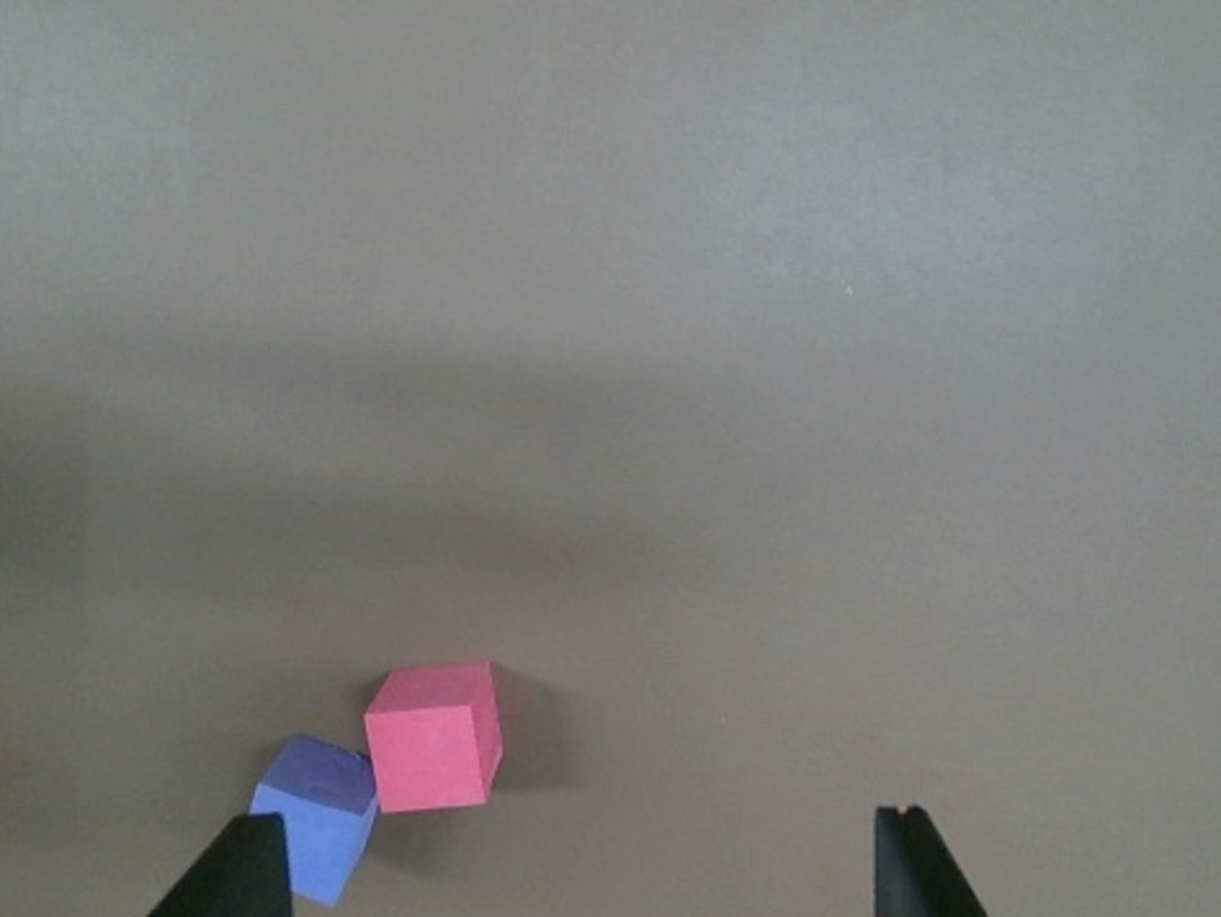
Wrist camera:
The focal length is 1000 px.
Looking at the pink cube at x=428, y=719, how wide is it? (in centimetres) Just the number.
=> 7.0
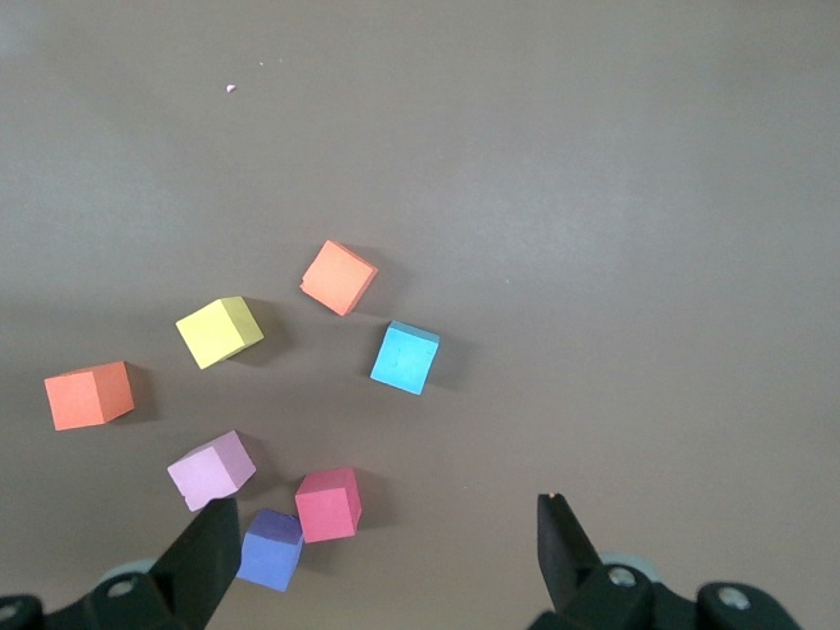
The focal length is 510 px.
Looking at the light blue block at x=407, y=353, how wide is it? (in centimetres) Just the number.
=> 5.6
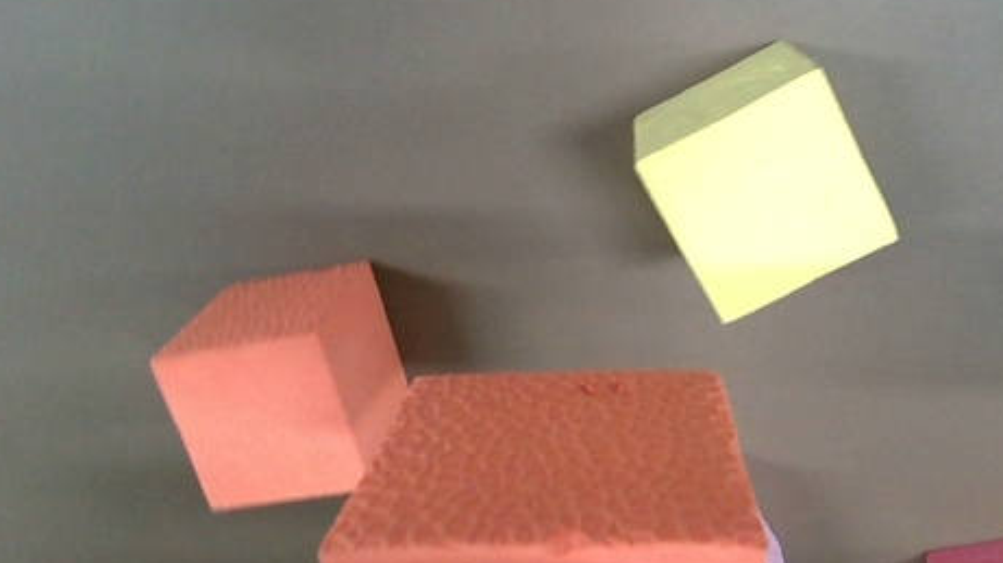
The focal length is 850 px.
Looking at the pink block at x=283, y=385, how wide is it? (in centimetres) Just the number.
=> 8.0
